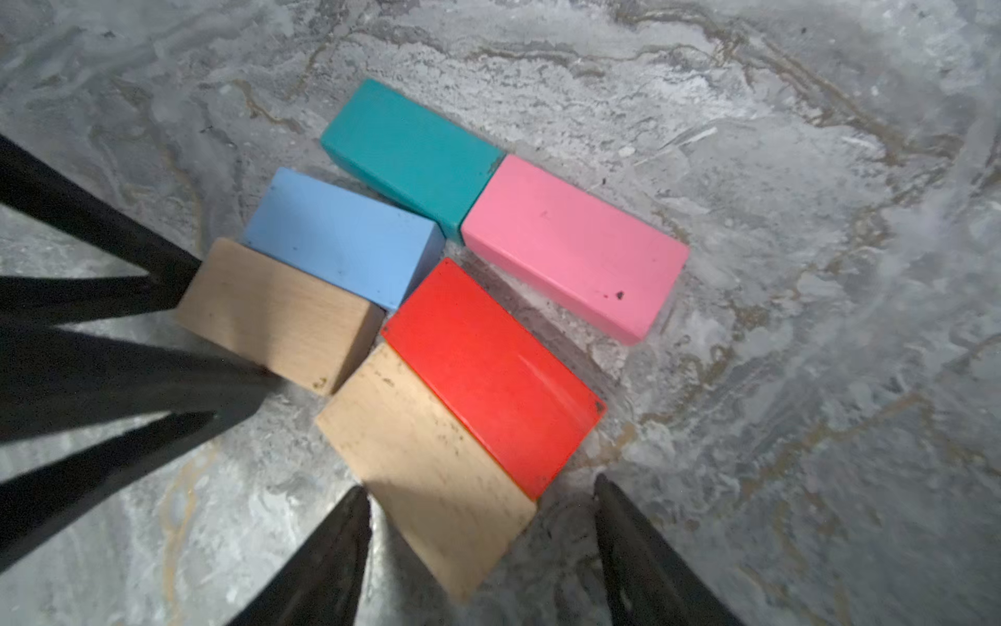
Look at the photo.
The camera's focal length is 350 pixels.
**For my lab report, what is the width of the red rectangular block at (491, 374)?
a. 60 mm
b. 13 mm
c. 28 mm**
c.

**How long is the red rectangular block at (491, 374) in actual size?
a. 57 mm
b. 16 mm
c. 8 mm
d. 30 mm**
a.

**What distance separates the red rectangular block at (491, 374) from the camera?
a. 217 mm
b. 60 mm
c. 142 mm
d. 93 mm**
d.

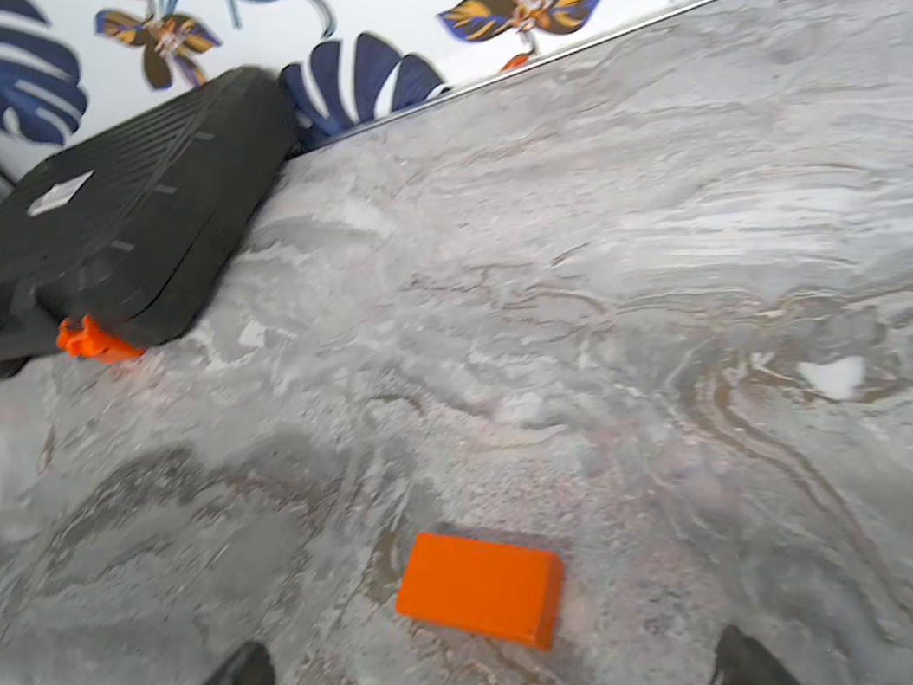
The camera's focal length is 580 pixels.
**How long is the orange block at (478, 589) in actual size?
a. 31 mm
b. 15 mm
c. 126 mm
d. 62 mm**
d.

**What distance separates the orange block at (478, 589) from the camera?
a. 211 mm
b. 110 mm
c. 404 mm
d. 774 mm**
a.

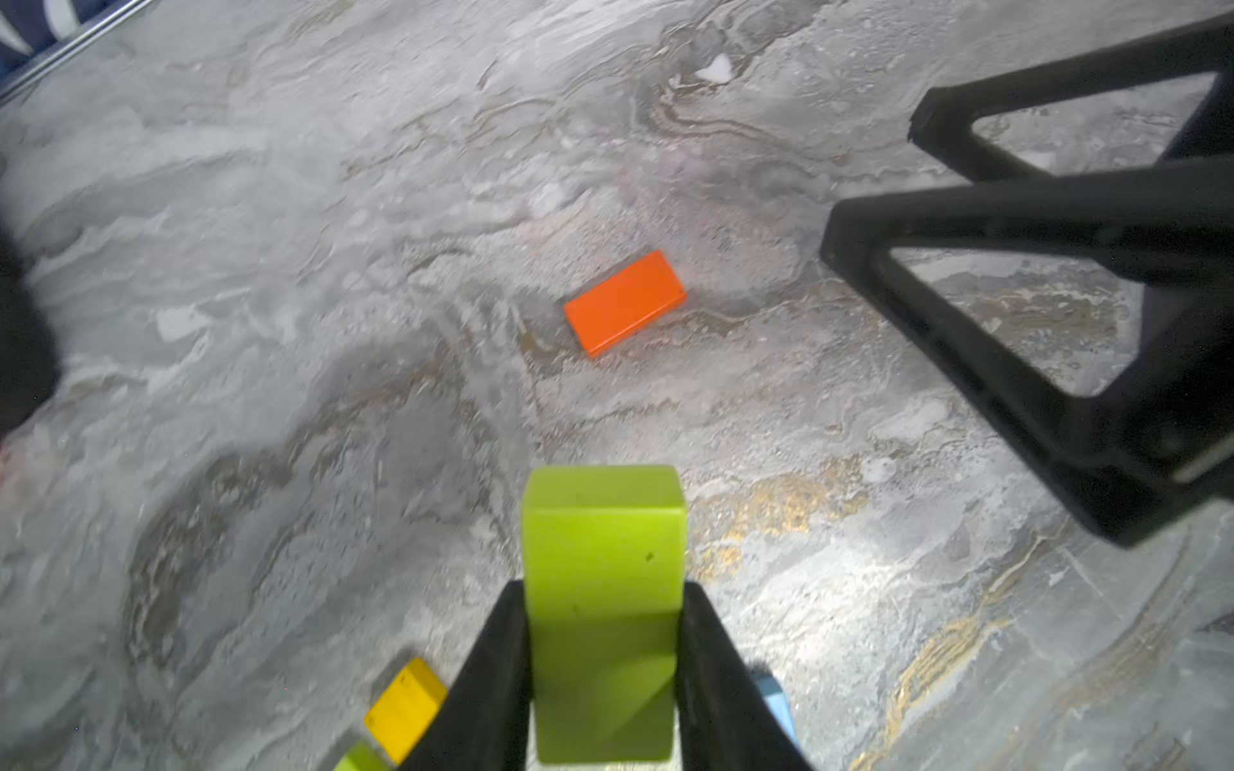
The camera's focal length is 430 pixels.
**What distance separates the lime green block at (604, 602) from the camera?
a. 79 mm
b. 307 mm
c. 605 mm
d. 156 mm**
a.

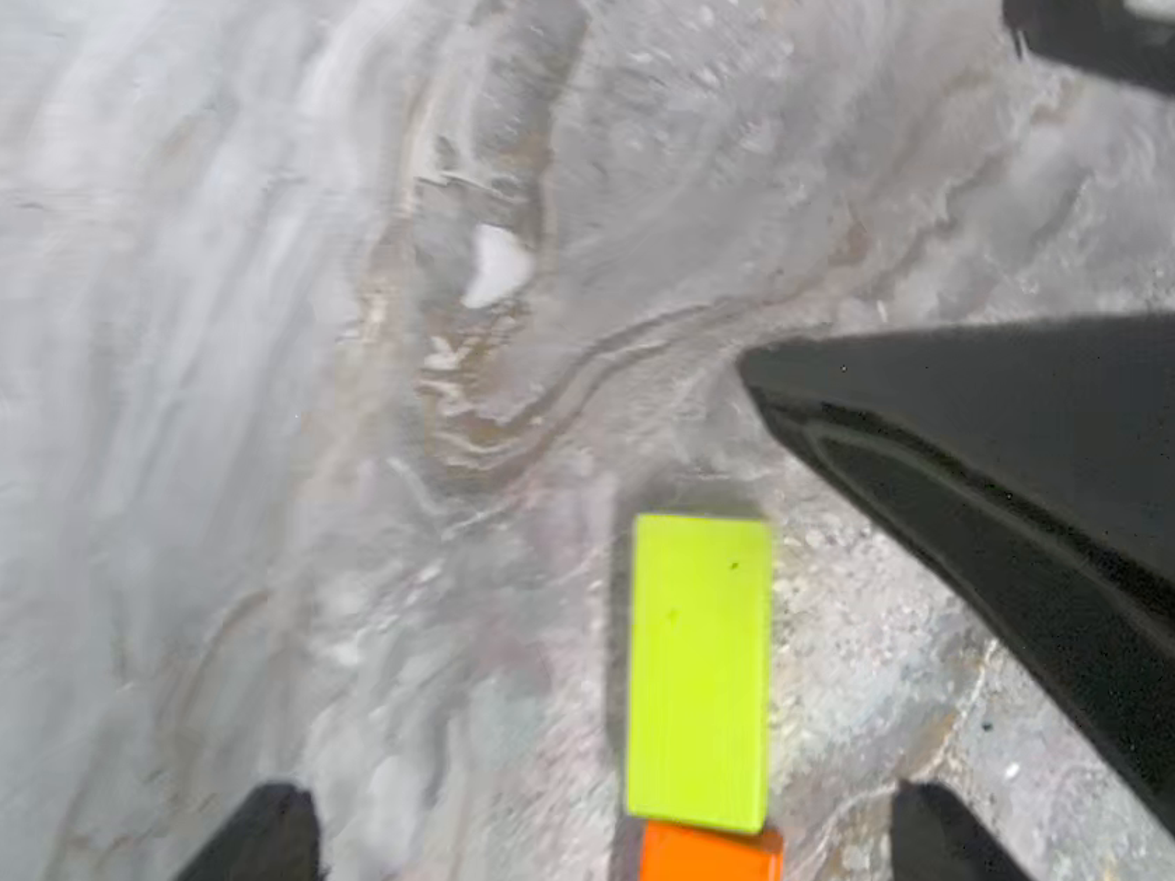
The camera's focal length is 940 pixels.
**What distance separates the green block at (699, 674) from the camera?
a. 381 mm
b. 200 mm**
b.

